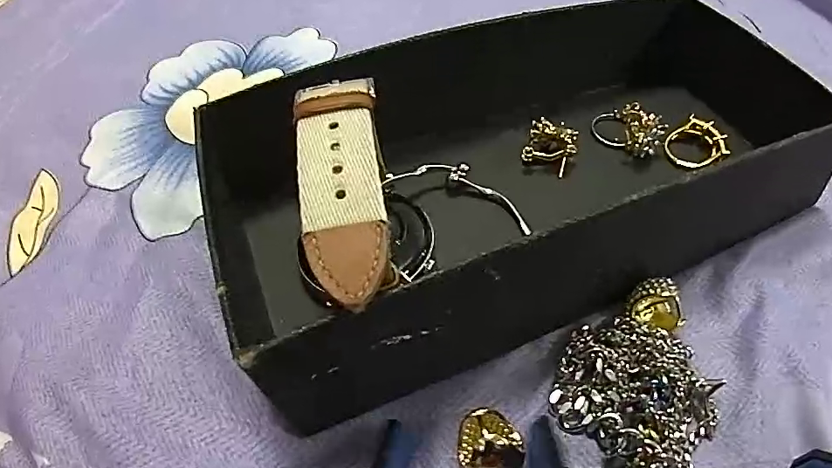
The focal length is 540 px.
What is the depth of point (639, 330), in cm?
13.7
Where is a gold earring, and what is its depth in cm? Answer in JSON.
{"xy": [490, 450], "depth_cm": 12.0}
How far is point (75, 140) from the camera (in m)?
0.191
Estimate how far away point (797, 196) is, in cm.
15.5
